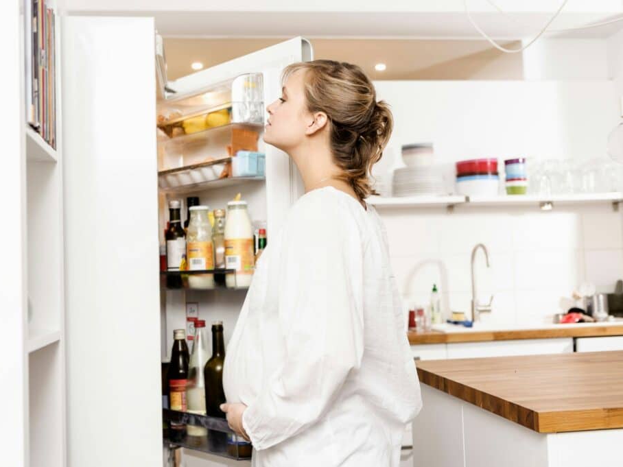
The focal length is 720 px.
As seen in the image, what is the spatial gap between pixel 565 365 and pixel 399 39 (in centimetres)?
241

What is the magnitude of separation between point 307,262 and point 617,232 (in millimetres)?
3318

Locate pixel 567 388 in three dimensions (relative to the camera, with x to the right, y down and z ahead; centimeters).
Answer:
(61, 37, 170)

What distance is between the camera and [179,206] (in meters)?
2.15

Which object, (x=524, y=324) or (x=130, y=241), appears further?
(x=524, y=324)

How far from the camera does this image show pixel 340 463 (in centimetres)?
134

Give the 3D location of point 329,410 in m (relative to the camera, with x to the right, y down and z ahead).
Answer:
(0.03, 0.34, 1.37)

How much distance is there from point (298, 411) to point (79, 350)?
61cm

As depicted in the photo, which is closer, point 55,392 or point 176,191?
point 55,392

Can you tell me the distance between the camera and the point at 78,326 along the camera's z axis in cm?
164

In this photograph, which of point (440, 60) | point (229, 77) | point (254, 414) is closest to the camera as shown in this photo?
point (254, 414)

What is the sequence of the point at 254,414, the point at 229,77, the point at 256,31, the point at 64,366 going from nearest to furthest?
the point at 254,414 < the point at 64,366 < the point at 229,77 < the point at 256,31

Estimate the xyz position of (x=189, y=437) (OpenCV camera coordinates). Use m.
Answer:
(-0.35, 0.59, 2.07)

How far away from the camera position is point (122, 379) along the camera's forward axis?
165cm

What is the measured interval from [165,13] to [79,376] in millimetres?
2308

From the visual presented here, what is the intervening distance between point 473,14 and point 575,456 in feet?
8.93

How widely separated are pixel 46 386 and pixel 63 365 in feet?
0.18

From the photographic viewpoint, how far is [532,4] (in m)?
3.63

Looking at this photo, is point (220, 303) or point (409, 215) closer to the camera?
point (220, 303)

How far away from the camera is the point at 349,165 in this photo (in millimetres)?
1528

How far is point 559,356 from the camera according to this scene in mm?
2343

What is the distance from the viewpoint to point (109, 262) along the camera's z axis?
1648 millimetres

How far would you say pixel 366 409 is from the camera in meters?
1.42
